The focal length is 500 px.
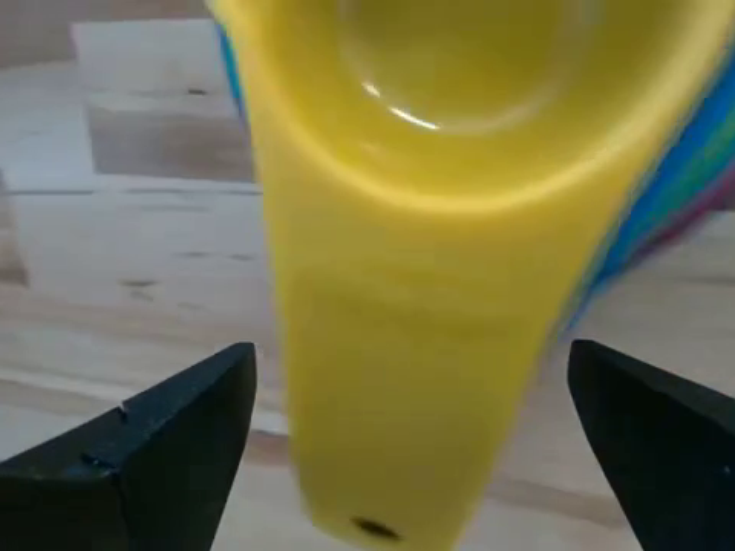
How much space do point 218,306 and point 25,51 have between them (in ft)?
0.323

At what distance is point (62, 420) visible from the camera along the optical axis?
0.206 m

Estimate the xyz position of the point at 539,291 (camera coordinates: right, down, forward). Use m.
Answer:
(0.021, 0.002, 0.061)

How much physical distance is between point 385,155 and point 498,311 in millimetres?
25

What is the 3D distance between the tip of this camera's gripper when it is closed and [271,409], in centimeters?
8.3

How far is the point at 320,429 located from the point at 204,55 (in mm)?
110

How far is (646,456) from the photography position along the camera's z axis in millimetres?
81

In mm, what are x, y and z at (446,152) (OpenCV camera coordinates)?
(11, -17, 68)

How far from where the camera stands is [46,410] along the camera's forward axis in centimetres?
20.7

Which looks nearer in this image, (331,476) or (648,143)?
(648,143)

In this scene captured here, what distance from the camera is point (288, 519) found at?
18.9 cm

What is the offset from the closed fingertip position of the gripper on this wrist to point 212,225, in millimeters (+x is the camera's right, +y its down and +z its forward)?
(-60, -34, 47)

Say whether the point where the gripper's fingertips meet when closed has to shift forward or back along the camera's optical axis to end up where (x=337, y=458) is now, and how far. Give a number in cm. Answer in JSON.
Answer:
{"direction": "back", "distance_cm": 2.5}

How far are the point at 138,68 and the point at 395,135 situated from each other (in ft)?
0.366

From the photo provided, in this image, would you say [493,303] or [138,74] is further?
[138,74]

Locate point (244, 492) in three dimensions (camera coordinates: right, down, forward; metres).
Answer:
(-0.047, 0.083, 0.191)

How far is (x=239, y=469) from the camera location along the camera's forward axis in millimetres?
187

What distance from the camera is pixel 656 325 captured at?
0.129 meters

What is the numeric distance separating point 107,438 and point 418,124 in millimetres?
59

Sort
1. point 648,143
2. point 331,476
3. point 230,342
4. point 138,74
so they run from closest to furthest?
point 648,143
point 331,476
point 138,74
point 230,342

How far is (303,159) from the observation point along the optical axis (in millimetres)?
63

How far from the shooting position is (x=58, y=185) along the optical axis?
6.56 inches

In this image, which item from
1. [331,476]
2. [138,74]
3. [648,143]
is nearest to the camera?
[648,143]

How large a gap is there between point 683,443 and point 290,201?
0.220ft

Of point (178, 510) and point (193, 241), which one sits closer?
point (178, 510)

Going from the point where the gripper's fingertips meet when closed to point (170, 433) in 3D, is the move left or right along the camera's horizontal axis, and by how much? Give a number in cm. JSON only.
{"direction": "left", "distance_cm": 3.8}

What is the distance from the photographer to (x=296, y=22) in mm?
64
